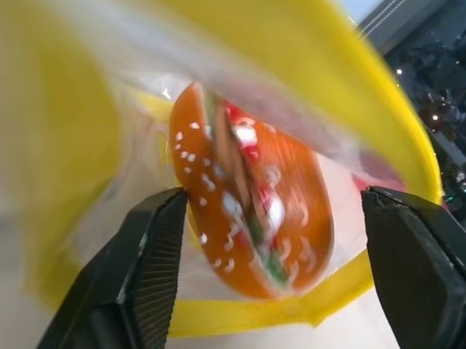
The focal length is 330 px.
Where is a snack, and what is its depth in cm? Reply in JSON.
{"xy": [266, 239], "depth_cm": 9.4}
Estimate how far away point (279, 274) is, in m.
0.097
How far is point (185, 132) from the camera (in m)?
0.105
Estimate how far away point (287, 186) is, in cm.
9.6
